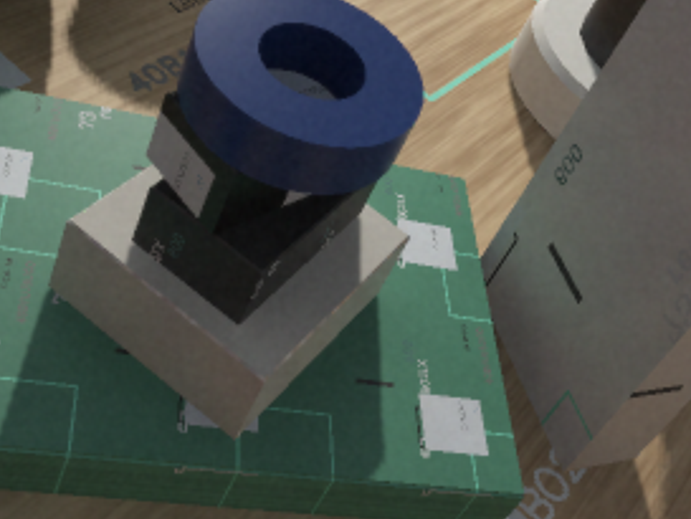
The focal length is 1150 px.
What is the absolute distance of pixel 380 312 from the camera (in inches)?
16.28

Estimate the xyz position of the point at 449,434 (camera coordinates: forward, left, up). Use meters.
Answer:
(0.390, -0.035, -0.058)

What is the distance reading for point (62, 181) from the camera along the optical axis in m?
0.403

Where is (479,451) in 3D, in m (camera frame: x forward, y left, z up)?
(0.389, -0.045, -0.064)

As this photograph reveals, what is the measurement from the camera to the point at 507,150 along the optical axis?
1.749 feet

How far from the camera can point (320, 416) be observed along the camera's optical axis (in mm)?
377

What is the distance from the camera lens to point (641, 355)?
38.1cm

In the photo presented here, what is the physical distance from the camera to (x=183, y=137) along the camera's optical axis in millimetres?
324

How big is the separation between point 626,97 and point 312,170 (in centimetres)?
12.9

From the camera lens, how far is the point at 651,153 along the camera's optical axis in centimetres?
36.9

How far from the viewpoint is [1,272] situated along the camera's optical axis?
37.2 cm

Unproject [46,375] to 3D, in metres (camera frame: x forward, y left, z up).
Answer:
(0.355, 0.088, -0.034)

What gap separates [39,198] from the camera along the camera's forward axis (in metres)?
0.395
